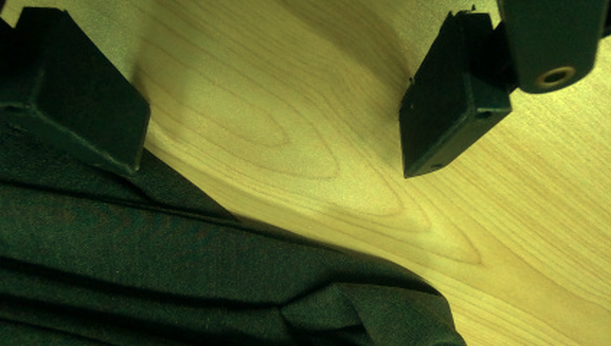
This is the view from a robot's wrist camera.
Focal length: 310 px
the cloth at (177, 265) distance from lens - 11.4 cm.
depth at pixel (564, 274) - 13.8 cm.
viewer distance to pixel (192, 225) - 11.2 cm.
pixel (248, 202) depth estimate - 12.0 cm.
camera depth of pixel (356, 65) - 10.6 cm.
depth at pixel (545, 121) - 11.3 cm.
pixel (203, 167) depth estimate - 11.5 cm.
